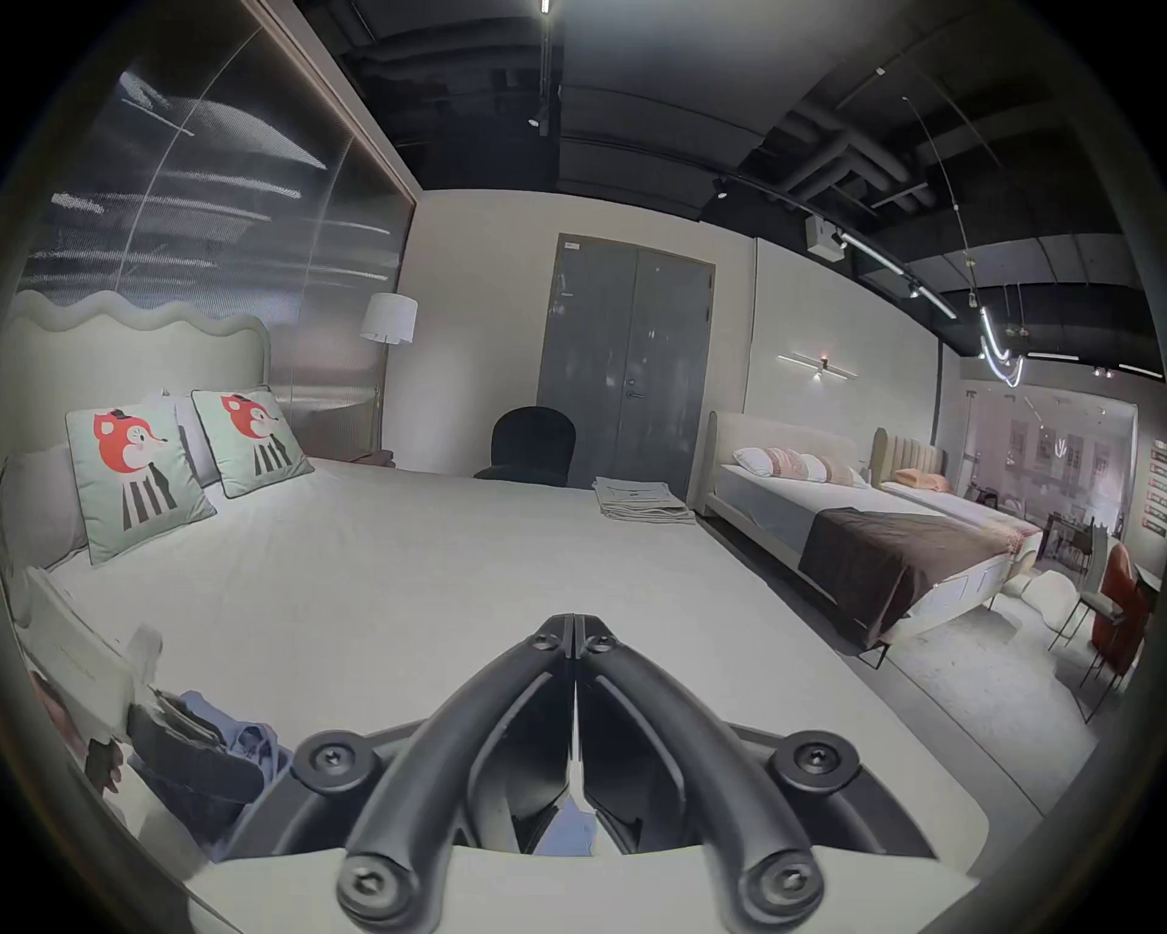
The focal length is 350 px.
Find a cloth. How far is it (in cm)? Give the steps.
Position in the image: (629, 501)
Edge pixels: (597, 497), (684, 504)
Size in the image = sqrt((684 - 597)^2 + (504 - 497)^2) = 87 px
Actual size ≈ 29.2 cm
Distance = focal length * actual size / size in the image = 350 * 29.2 / 87 = 117.5 cm
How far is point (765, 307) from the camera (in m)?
2.765
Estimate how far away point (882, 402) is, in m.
3.073
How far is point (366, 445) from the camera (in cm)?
240.6
